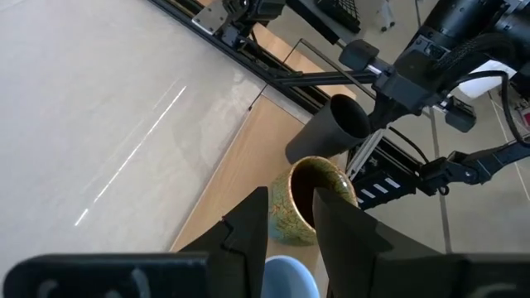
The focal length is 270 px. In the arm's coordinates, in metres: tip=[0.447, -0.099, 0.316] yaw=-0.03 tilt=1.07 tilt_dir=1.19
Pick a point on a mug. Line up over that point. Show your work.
Mug: at (313, 173)
Where the gripper would land: (137, 293)
Offset right in the picture ≈ 0.149 m
Offset up in the picture ≈ 0.133 m
Picture right, in the arm's axes = (cos(yaw), sin(yaw)) = (cos(-0.03), sin(-0.03)) = (1.000, -0.030)
Picture up, in the arm's axes = (-sin(yaw), cos(yaw)) = (0.030, 1.000)
Move = offset right · picture right + offset up · picture up = 0.149 · (1.000, -0.030) + 0.133 · (0.030, 1.000) = (0.153, 0.129) m
Target = tip + move = (0.447, -0.099) + (0.153, 0.129) = (0.600, 0.030) m
Length of the move = √(0.153² + 0.129²) = 0.200 m
Lined up already (within 0.02 m)? 0.200 ≥ 0.02, so no
